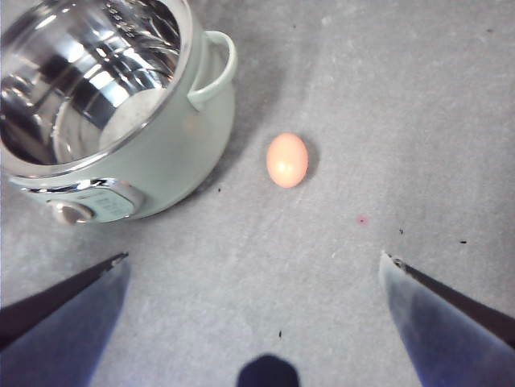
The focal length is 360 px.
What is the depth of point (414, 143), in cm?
36.8
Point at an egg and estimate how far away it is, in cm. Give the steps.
Location: (287, 160)
Edges: (287, 133), (287, 187)
Apparent span = 187 − 133 = 54 px
Real span ≈ 5.5 cm
Distance = focal length × real span ÷ apparent span = 360 × 5.5 ÷ 54 = 36.7 cm
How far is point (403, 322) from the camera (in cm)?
11.6
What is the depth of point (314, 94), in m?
0.42
